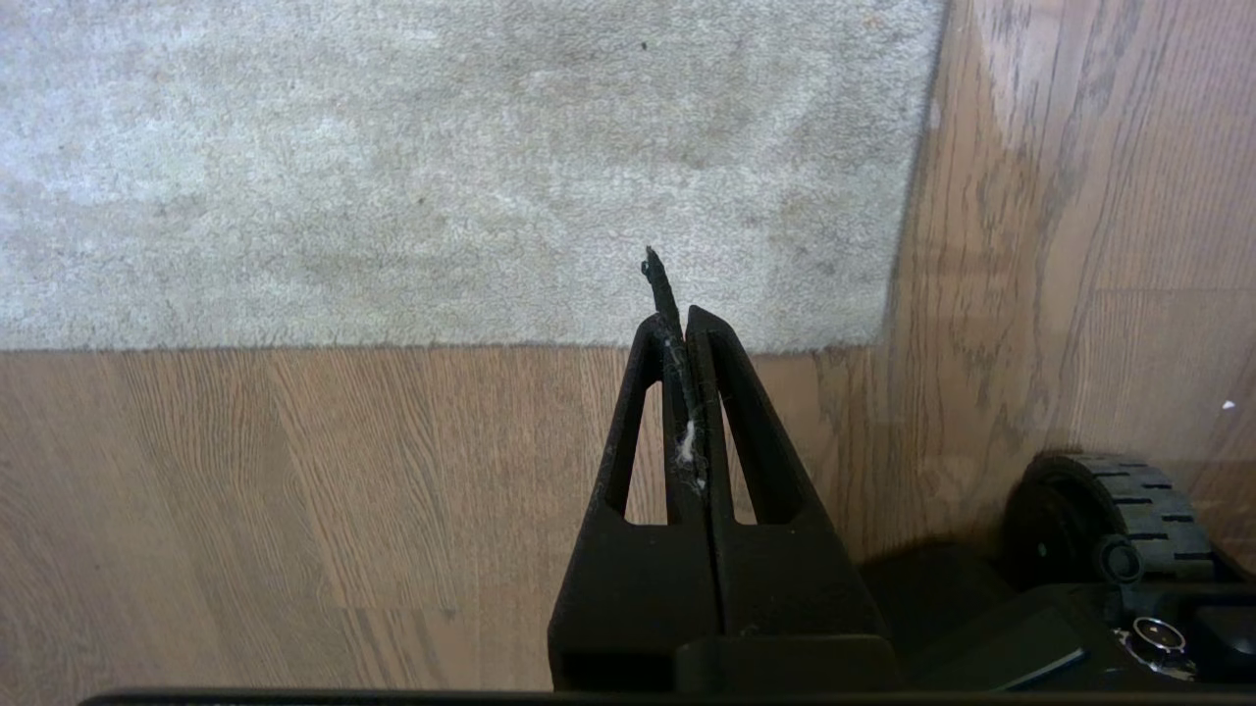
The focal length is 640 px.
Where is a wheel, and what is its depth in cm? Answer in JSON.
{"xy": [1087, 496], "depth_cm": 44.5}
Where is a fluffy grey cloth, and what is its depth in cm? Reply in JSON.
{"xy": [311, 173], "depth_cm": 42.9}
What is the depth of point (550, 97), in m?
0.41
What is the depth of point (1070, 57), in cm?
39.6
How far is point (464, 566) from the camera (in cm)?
58.2
